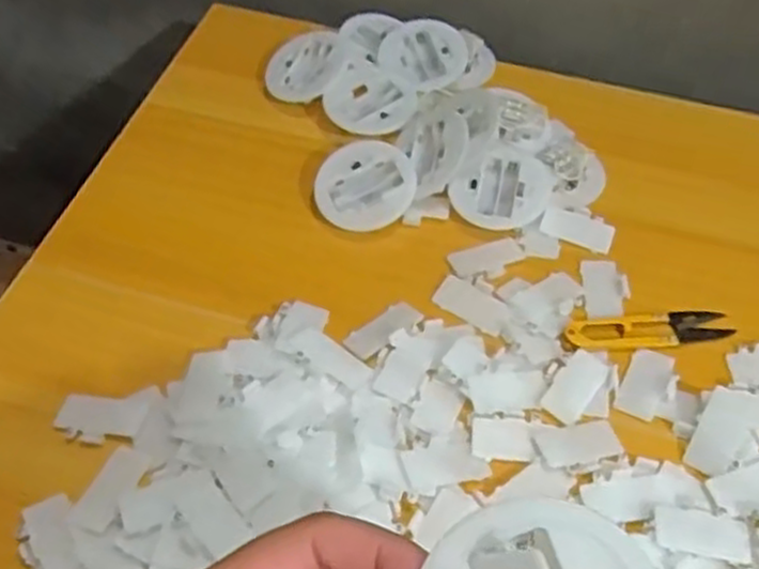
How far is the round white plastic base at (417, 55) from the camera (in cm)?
61.7
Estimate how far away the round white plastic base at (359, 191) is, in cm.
54.4
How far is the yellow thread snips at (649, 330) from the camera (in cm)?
49.0
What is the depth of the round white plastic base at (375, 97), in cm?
59.4
